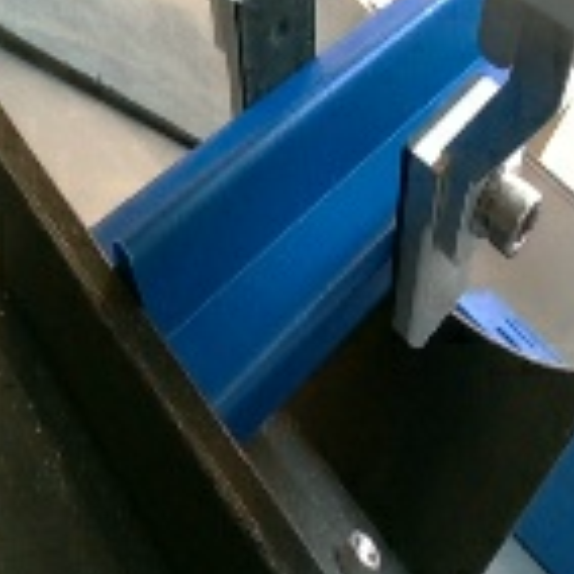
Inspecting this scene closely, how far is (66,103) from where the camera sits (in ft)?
1.01

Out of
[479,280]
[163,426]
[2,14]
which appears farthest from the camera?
[479,280]

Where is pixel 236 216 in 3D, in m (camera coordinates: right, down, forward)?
(-0.009, -0.010, 0.121)

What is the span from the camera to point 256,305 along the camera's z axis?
0.12 meters

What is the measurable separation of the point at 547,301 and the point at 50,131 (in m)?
0.45

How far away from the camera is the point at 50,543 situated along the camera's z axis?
112 mm

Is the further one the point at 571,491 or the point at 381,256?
the point at 571,491

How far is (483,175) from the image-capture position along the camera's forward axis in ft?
0.35

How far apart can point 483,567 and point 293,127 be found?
0.10 metres

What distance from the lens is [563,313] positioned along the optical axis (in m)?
0.56

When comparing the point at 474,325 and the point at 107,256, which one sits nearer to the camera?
the point at 107,256

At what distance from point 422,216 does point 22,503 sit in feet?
0.27

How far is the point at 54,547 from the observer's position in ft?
0.37

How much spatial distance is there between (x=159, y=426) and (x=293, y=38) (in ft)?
0.24

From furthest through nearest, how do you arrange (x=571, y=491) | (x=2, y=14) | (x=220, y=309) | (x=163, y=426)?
1. (x=2, y=14)
2. (x=571, y=491)
3. (x=220, y=309)
4. (x=163, y=426)

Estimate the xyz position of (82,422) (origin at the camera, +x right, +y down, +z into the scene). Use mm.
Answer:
(-45, 23, 140)

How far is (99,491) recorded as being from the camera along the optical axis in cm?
13.0

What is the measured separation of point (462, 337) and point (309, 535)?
0.06m

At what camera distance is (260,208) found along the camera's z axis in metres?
0.12

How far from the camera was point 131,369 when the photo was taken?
10.1 centimetres

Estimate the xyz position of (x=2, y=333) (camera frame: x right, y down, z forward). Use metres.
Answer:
(-0.066, 0.008, 0.148)
